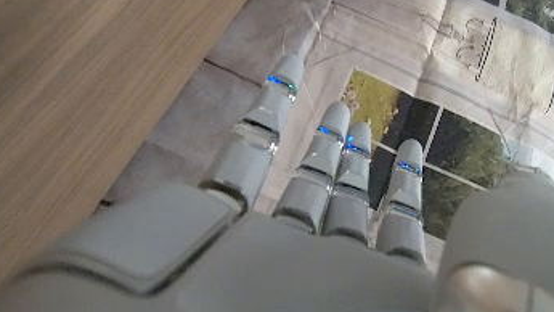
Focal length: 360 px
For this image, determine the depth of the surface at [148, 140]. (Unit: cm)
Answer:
45.1 cm
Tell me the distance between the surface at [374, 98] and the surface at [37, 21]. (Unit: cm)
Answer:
32.2 cm
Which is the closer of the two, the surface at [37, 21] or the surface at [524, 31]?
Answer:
the surface at [37, 21]
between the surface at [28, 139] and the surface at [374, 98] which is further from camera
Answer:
the surface at [374, 98]
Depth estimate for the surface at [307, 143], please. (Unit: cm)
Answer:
44.6 cm
